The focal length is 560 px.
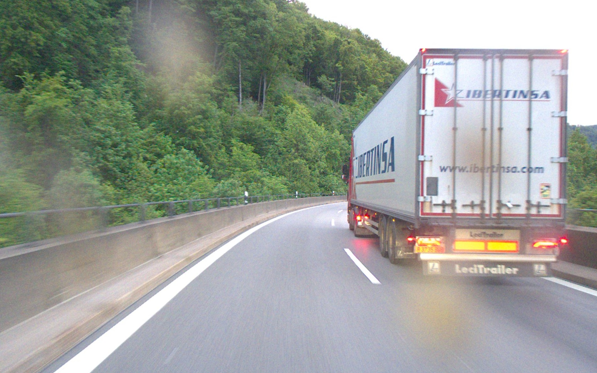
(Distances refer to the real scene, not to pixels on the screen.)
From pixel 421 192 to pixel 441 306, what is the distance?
7.20ft

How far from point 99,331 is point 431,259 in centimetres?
526

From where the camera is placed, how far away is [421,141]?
954 cm

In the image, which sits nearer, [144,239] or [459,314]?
[459,314]

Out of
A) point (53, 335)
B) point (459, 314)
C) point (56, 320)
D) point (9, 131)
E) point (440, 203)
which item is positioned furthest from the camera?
point (9, 131)

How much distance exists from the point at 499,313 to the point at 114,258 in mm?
5843

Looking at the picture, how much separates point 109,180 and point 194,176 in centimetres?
1069

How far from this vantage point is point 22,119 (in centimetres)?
7830

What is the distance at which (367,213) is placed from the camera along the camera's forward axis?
1779 centimetres

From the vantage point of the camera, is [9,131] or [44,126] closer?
[44,126]

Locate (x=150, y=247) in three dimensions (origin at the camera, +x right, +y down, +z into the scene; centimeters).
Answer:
(-295, 117, 1111)

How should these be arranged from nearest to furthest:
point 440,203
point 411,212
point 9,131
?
point 440,203
point 411,212
point 9,131

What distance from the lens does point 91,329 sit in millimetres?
5856

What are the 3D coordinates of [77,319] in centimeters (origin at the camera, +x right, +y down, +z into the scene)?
(-236, 136, 594)

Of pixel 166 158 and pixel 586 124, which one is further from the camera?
pixel 166 158

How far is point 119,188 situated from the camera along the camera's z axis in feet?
233

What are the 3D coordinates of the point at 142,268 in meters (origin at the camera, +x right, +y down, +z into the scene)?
(-2.82, 1.41, 10.05)

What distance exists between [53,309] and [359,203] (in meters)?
14.0

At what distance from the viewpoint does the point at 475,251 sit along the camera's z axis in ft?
29.8

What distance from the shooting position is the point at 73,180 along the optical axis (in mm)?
63079

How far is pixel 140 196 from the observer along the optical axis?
68409 millimetres

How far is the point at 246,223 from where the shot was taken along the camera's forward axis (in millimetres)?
25141

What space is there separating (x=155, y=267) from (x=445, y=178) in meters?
5.29
